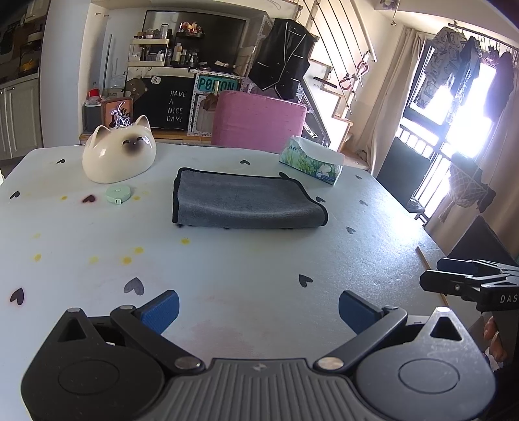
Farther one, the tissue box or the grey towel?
tissue box

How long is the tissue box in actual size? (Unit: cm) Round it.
17

